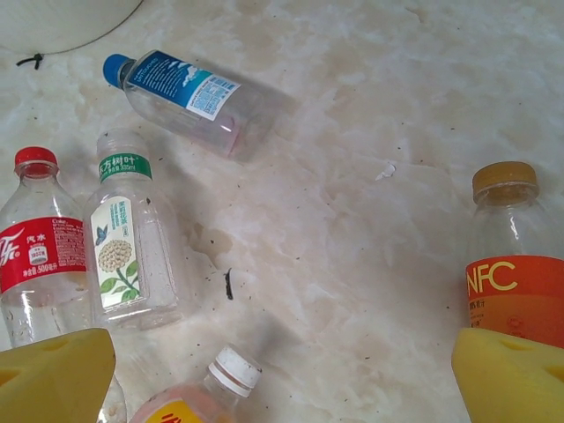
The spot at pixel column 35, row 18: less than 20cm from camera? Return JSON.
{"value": false}
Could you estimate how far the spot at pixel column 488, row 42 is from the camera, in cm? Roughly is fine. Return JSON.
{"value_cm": 33}
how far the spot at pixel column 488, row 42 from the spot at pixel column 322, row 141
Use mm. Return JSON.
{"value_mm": 191}
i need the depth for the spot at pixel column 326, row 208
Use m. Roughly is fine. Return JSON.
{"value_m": 0.29}
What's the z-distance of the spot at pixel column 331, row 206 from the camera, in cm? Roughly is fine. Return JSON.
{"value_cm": 29}
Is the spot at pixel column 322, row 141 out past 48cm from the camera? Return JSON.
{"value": false}
